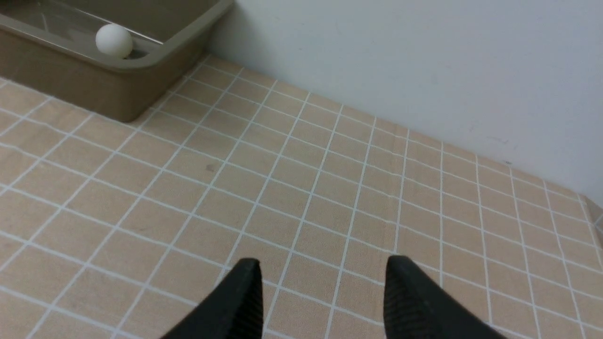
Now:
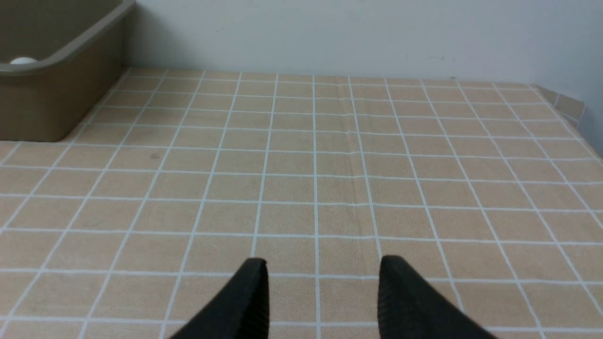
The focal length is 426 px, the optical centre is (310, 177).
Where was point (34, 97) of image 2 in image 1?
[120, 86]
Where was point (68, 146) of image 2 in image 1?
[135, 131]
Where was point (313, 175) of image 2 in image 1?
[346, 235]
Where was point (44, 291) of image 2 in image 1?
[85, 287]
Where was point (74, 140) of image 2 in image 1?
[141, 125]
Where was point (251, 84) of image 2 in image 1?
[315, 110]
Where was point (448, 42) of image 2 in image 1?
[516, 131]
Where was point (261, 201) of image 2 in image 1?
[292, 250]
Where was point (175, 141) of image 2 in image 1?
[231, 156]
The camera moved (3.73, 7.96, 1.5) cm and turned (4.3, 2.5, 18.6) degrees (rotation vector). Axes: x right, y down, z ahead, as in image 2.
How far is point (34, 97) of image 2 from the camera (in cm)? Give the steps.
Match in image 1: (120, 86)
Lens distortion: small
Corrected for the turn = (120, 86) rotated by (-4.3, -2.5, -18.6) degrees = (85, 186)
Parallax in y = 186 − 97 = 89 px
Pixels from centre = 186 − 177 = 9 px
Depth = (focal length × move down − pixels from centre × move ahead) / parallax = (426 × 7.96 − 9 × 1.5) / 89 = (3390.96 − 13.5) / 89 = 3377.46 / 89 = 37.9 cm
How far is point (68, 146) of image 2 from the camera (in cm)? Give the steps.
Match in image 1: (135, 131)
Lens distortion: small
Corrected for the turn = (135, 131) rotated by (-4.3, -2.5, -18.6) degrees = (113, 224)
Parallax in y = 224 − 146 = 78 px
Pixels from centre = 224 − 177 = 47 px
Depth = (focal length × move down − pixels from centre × move ahead) / parallax = (426 × 7.96 − 47 × 1.5) / 78 = (3390.96 − 70.5) / 78 = 3320.46 / 78 = 42.6 cm
